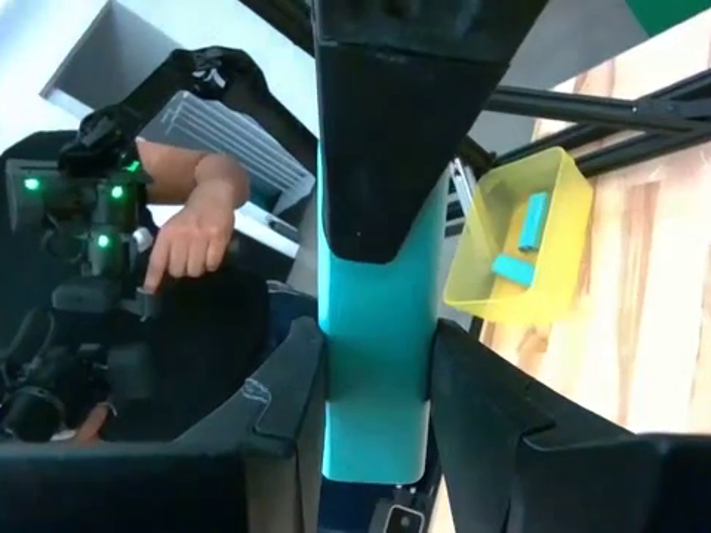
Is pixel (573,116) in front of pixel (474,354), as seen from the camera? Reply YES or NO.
NO
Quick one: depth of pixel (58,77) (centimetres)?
348.5
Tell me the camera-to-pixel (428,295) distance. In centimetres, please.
9.7
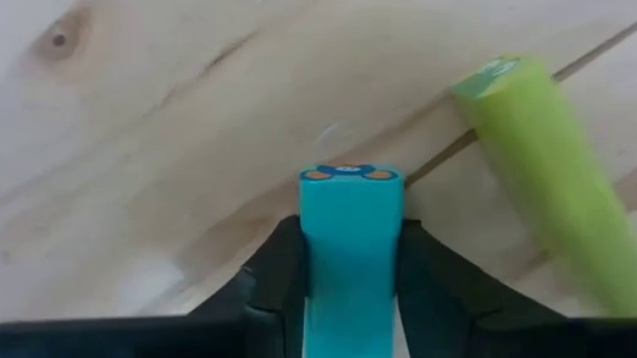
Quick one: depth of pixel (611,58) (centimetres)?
8.6
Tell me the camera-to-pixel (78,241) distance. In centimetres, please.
10.5
